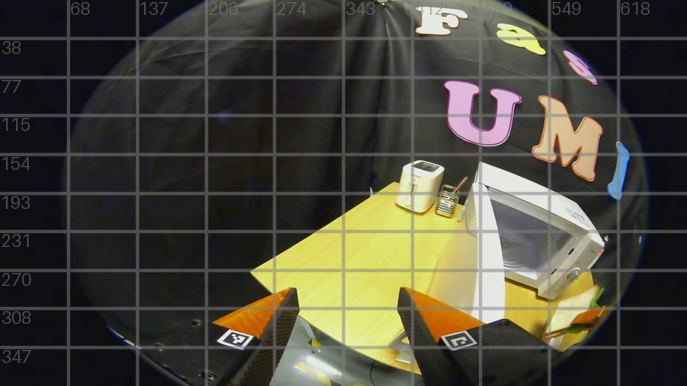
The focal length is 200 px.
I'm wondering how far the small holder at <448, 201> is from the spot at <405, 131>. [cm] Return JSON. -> {"answer_cm": 41.4}
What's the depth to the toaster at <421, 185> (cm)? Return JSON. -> {"answer_cm": 61.7}
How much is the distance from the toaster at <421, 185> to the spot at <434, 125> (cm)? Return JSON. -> {"answer_cm": 36.0}
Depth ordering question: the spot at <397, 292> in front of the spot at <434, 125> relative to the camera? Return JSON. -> {"answer": true}
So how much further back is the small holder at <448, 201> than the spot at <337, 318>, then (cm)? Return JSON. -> {"answer_cm": 36.6}
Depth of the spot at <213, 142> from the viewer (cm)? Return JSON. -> {"answer_cm": 40.3}
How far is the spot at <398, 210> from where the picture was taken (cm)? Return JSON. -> {"answer_cm": 69.3}
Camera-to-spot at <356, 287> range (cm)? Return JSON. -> {"answer_cm": 36.5}
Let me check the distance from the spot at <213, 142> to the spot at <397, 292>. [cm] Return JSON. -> {"answer_cm": 58.7}
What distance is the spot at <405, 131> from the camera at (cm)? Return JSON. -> {"answer_cm": 83.5}
